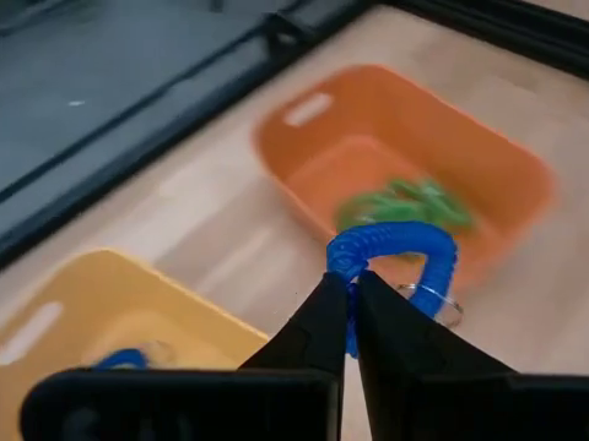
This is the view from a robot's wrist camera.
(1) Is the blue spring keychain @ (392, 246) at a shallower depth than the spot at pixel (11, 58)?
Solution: Yes
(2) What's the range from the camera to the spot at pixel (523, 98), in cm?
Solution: 42 centimeters
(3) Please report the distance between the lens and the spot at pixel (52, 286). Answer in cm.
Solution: 26 centimeters
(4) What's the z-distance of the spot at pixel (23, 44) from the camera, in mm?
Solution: 2347 millimeters
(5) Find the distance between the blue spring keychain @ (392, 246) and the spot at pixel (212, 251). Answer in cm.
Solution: 25 centimeters
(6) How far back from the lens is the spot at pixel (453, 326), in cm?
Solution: 29 centimeters
